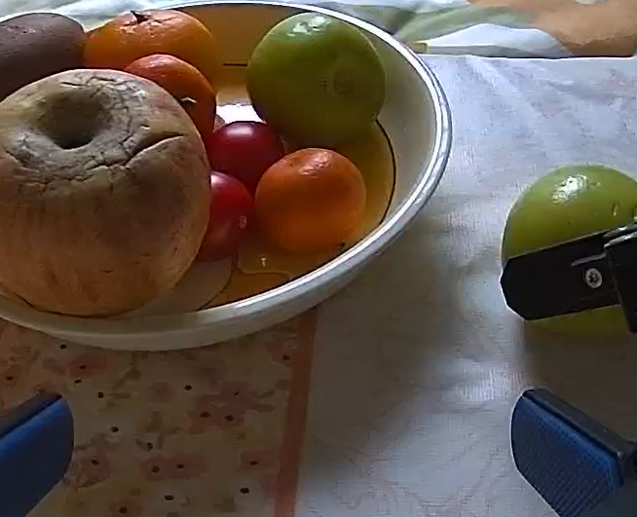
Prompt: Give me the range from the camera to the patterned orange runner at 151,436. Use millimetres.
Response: 208

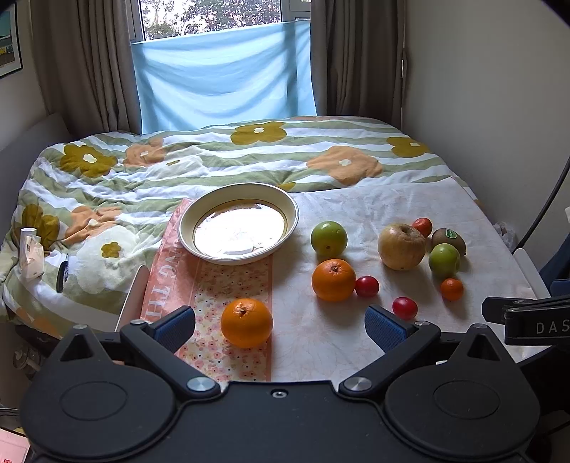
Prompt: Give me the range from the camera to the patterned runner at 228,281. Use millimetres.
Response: 379

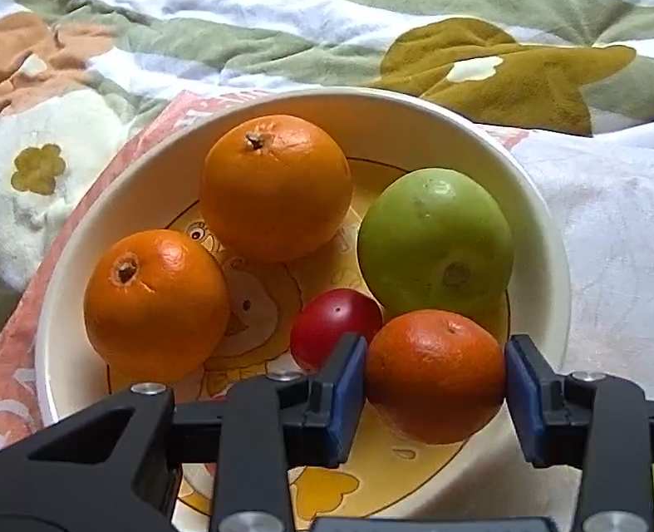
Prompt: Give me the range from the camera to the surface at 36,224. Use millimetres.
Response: 590

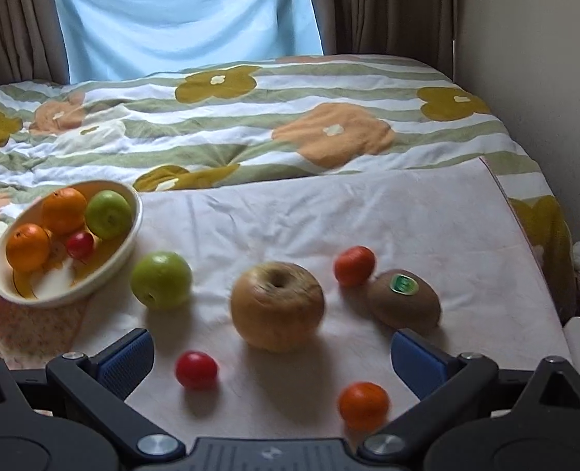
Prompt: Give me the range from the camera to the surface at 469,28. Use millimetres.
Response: 1156

